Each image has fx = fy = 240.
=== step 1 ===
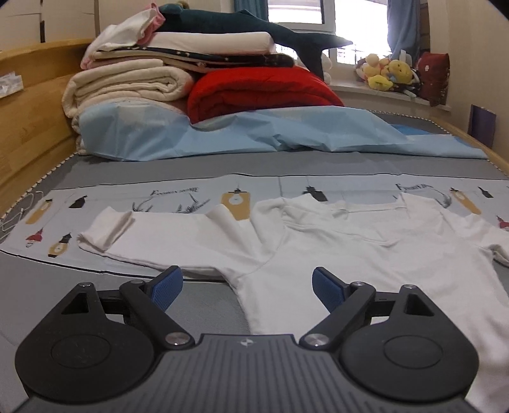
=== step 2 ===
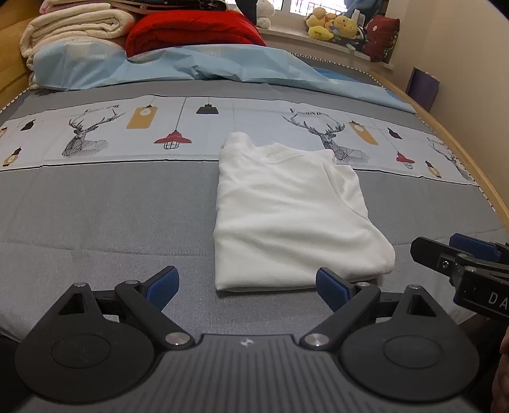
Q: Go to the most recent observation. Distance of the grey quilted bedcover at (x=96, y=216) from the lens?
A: about 32.4 cm
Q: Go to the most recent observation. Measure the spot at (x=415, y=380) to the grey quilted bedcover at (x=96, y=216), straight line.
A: about 40.8 cm
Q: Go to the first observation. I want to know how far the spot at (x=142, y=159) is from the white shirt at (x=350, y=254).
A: about 71.6 cm
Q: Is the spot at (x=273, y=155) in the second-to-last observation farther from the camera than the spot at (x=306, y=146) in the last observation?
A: yes
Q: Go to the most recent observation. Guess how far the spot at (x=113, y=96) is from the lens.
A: about 61.0 cm
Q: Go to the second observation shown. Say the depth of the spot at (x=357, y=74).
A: about 118.3 cm
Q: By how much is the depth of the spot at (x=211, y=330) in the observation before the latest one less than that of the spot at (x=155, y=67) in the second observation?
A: 46.2 cm
